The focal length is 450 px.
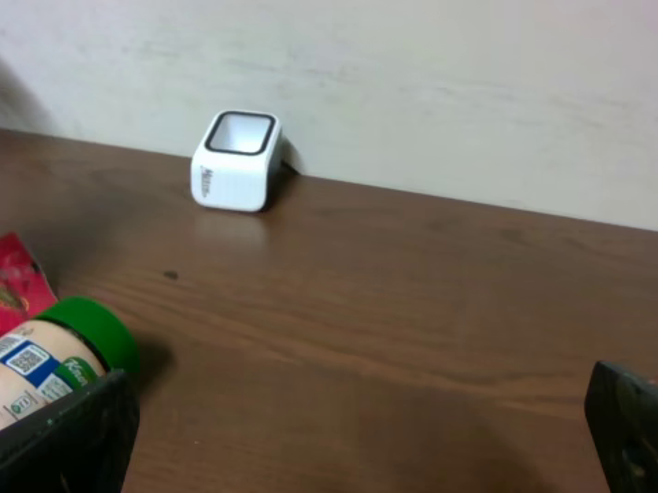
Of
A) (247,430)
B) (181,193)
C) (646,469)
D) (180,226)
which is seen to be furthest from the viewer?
(181,193)

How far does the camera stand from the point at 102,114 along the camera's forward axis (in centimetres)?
66.8

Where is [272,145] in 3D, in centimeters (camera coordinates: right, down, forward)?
(-6.5, -11.7, 52.0)

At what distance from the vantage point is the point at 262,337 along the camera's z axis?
1.142 feet

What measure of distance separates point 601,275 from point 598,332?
0.341 ft

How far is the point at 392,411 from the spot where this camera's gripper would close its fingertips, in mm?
215

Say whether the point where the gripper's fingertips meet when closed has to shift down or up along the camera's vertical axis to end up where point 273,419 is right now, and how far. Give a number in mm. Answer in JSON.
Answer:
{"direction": "down", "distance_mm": 75}

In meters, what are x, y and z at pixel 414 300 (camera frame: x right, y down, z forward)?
(0.078, 0.049, 0.397)

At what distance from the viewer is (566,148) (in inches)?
20.61

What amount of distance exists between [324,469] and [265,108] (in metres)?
0.470

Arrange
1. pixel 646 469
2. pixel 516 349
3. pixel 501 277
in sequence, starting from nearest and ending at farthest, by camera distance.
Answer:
pixel 646 469 < pixel 516 349 < pixel 501 277

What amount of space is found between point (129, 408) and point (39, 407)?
16.9 centimetres

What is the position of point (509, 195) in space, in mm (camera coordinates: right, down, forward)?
(237, -67, 570)

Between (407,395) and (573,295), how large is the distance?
22.2cm

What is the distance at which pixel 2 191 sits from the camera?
1.765 feet

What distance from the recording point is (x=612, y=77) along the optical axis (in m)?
0.475

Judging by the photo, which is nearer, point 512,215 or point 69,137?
point 512,215

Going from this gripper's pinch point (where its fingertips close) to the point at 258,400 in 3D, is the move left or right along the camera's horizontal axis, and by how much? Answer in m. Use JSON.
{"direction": "left", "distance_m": 0.052}

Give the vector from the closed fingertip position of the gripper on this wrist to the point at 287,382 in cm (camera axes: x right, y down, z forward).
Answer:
(-3.4, 6.0, 21.6)

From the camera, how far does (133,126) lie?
2.180 ft

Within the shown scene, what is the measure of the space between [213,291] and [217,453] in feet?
0.523

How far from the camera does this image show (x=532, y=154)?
1.761 feet

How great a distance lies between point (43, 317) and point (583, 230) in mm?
554

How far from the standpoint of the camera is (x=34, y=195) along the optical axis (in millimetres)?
532

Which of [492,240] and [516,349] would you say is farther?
[492,240]

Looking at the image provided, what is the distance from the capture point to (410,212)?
0.547m

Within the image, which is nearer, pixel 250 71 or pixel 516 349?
pixel 516 349
